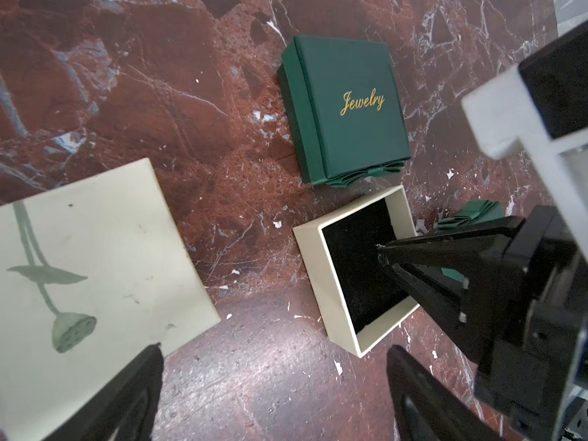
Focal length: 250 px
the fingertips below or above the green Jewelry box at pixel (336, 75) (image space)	below
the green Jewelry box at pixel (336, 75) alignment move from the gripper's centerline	3.8 centimeters to the right; 9.3 centimeters up
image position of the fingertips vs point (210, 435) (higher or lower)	higher
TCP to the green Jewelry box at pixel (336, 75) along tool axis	12.1 centimeters
